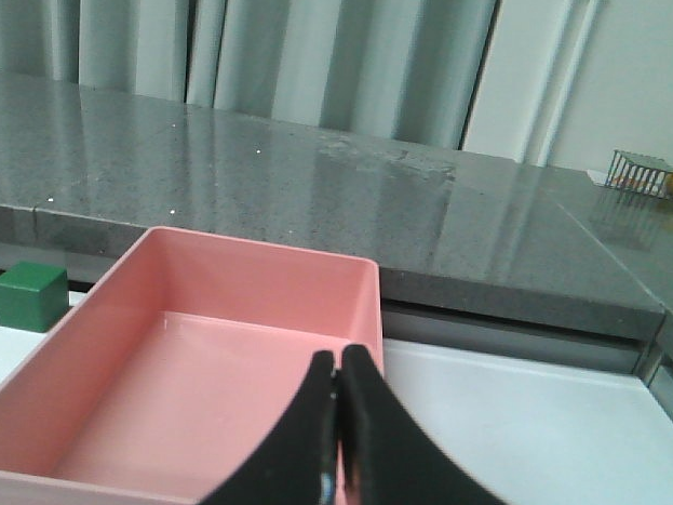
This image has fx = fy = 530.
the depth at point (551, 44)? Answer in mm. Roughly is fine. -> From the lens, point (551, 44) is about 1057 millimetres away.
How far does point (13, 90) sit from point (1, 50)? Answer in mm. Roughly is fine. -> Point (13, 90) lies at a distance from point (1, 50) of about 167 millimetres.
Is point (620, 115) more distant from the camera than 450 millimetres? Yes or no? -> Yes
What's the distance to point (644, 56) from the camera position? Answer in mm. Roughly is fine. -> The z-distance from the camera to point (644, 56) is 1051 millimetres.
How far into the scene is point (1, 50), counting from the camera? Answer in mm. Roughly is fine. -> In camera coordinates, point (1, 50) has a depth of 1131 millimetres.
Does point (13, 90) lie beyond 1700 millimetres of the camera? Yes or no? -> No
